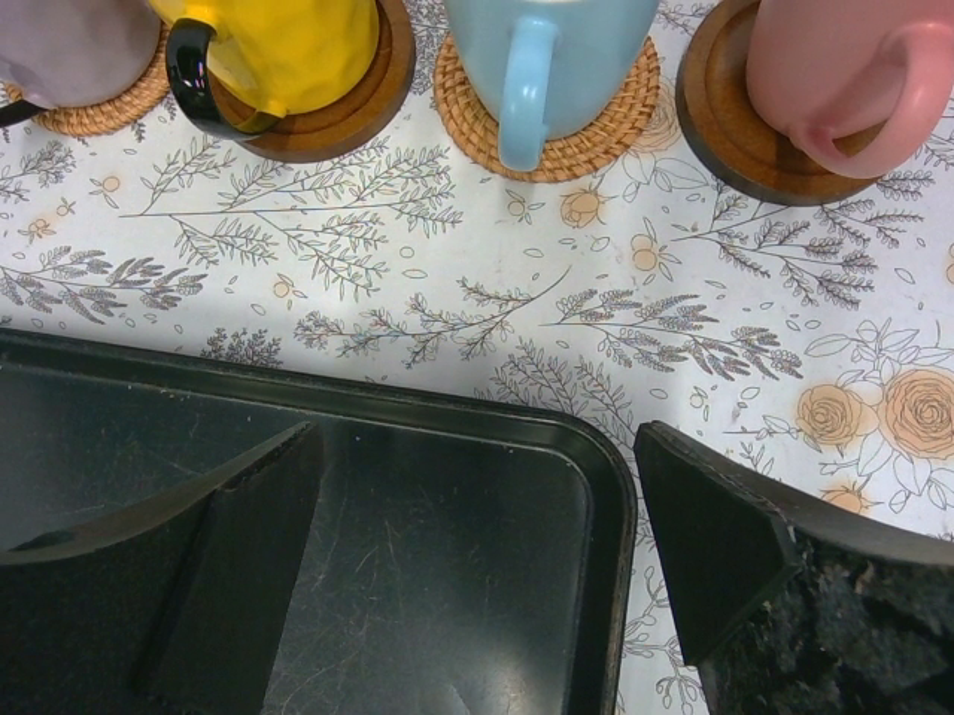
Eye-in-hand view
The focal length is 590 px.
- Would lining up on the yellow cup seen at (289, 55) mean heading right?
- No
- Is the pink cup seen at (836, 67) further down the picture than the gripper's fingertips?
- No.
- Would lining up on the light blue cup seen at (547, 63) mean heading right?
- Yes
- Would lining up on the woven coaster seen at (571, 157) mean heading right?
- Yes
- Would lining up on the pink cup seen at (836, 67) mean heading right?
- Yes
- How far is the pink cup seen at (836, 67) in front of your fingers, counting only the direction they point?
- 0.129 meters.
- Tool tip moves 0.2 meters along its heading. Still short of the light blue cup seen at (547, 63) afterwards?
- No
